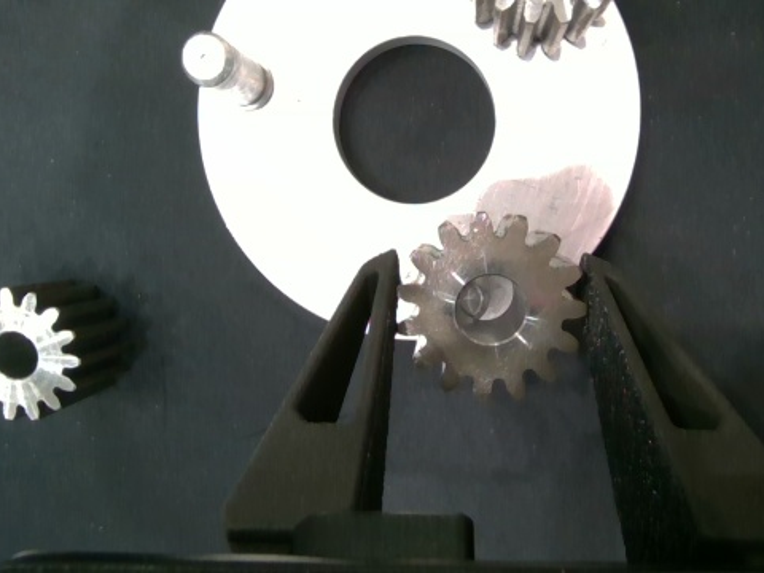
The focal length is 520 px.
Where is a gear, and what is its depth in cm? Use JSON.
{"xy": [15, 339], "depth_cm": 15.7}
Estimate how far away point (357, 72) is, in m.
0.16
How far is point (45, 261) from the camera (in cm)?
17.6
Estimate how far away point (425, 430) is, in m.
0.18
